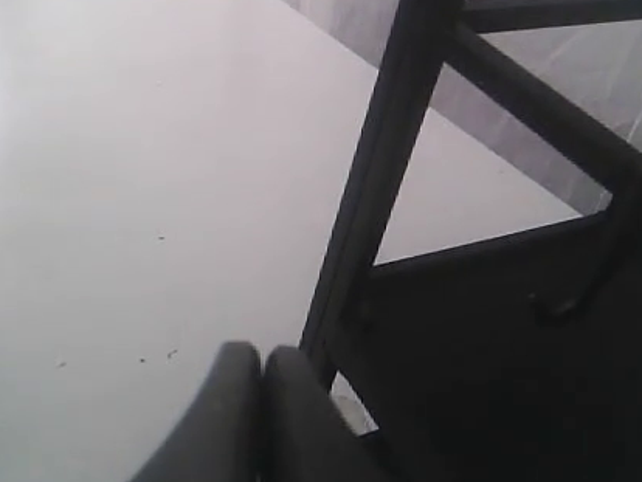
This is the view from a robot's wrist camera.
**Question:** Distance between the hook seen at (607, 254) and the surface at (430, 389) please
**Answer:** 13.8 centimeters.

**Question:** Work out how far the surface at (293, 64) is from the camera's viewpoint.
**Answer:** 91.0 centimeters.

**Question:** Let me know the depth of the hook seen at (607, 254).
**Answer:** 22.2 centimeters.

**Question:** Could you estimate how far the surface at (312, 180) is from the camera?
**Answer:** 73.1 centimeters.

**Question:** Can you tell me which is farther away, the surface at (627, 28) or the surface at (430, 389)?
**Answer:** The surface at (627, 28).

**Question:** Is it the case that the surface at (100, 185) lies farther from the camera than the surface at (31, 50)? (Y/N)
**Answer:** N.

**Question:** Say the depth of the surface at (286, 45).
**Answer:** 94.3 centimeters.

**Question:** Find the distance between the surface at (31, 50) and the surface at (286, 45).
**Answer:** 30.5 centimeters.

